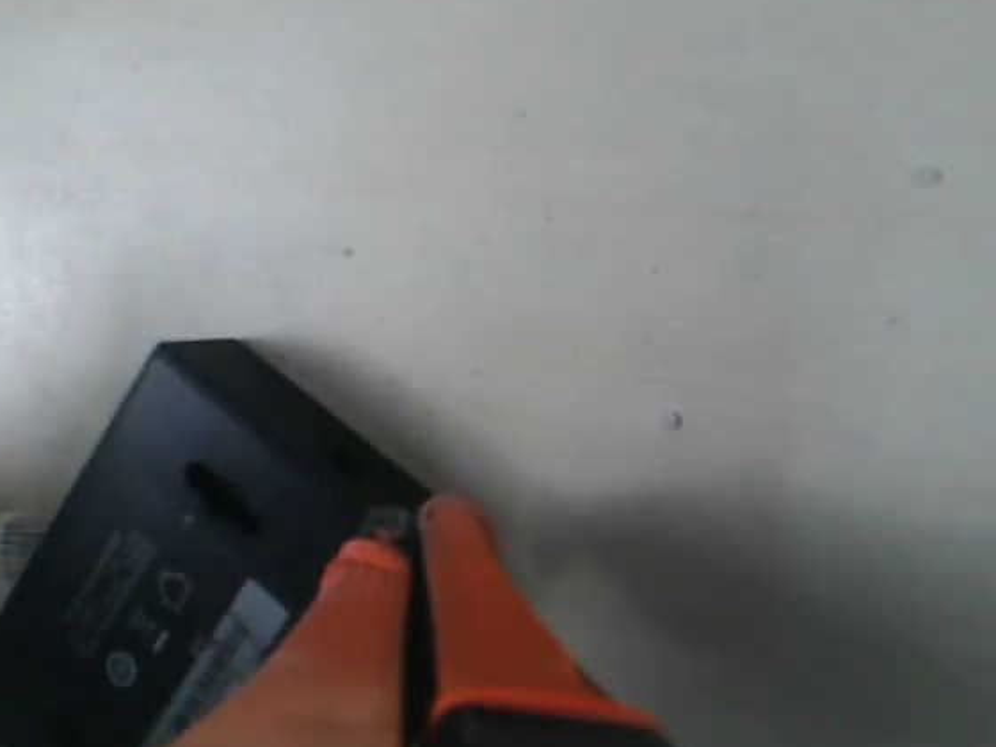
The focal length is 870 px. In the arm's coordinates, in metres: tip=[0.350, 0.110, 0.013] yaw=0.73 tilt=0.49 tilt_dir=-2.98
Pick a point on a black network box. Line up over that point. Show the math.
Black network box: pixel (187, 546)
Going straight down, the gripper lands at: (492, 509)
Gap right in the picture ≈ -0.039 m
Gap up in the picture ≈ -0.004 m
Picture right, in the arm's axes = (cos(yaw), sin(yaw)) = (cos(0.73), sin(0.73)) = (0.745, 0.667)
Picture up, in the arm's axes = (-sin(yaw), cos(yaw)) = (-0.667, 0.745)
Move = gap right × picture right + gap up × picture up = -0.039 × (0.745, 0.667) + (-0.004) × (-0.667, 0.745) = (-0.026, -0.029) m
Target = tip + move = (0.350, 0.110) + (-0.026, -0.029) = (0.324, 0.081) m
Distance to move = √((-0.026)² + (-0.029)²) = 0.039 m
Already lined up (within 0.02 m)? 0.039 ≥ 0.02, so no
